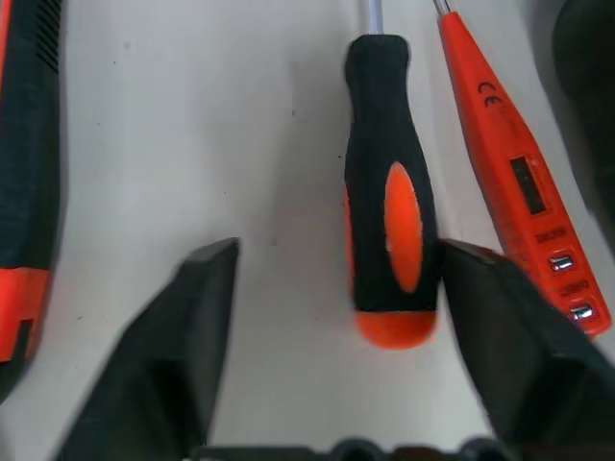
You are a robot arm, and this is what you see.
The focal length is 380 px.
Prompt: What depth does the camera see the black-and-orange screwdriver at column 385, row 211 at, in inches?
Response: ~3.6 in

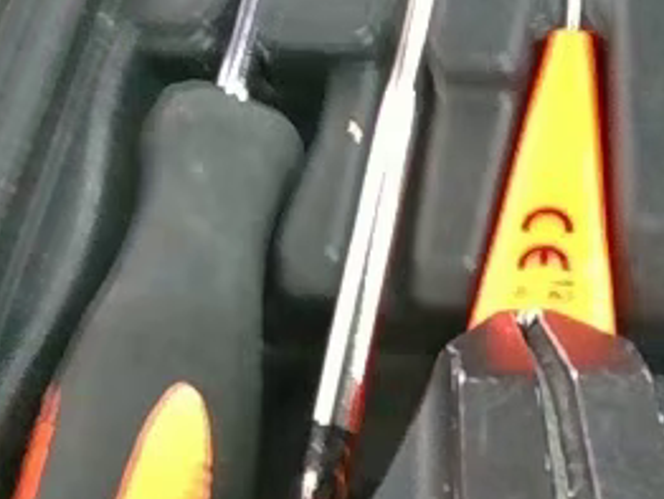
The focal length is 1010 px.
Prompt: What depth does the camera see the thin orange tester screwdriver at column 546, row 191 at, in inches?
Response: ~4.4 in

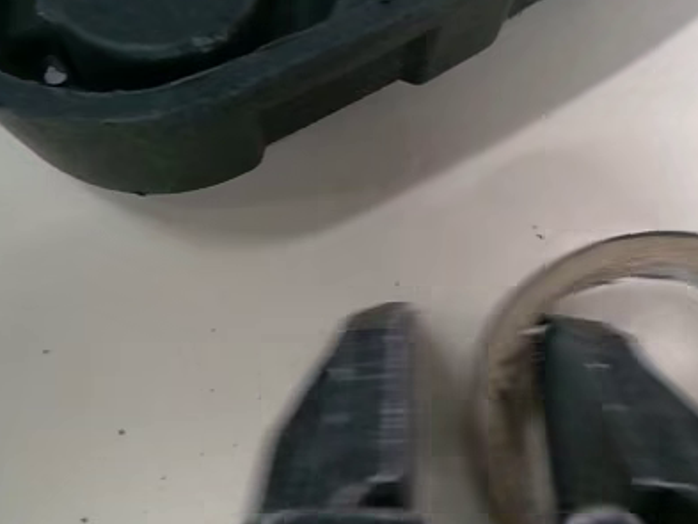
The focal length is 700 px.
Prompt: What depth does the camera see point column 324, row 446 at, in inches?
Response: ~2.8 in

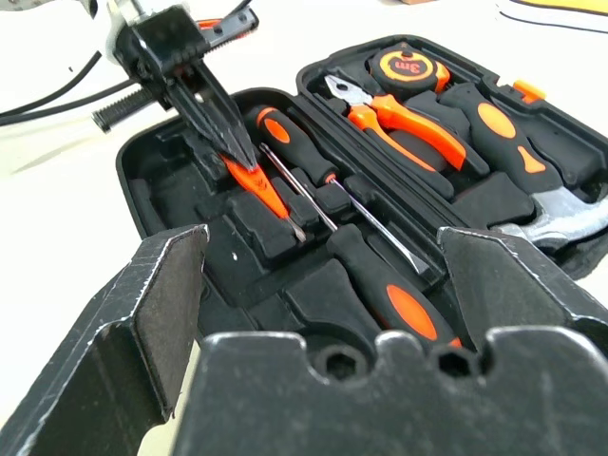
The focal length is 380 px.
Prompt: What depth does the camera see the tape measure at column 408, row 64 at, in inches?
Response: ~12.5 in

